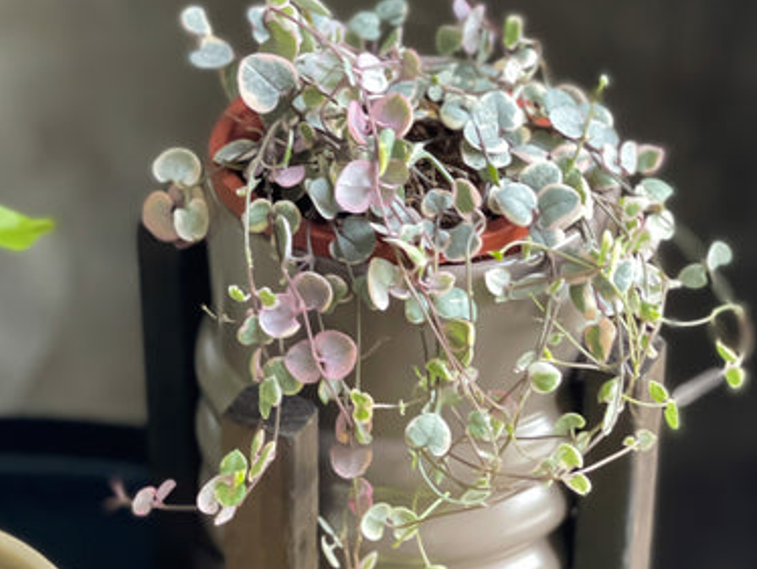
front-most of the dark wooden slat near (183, 531), the potted plant near (426, 310): potted plant
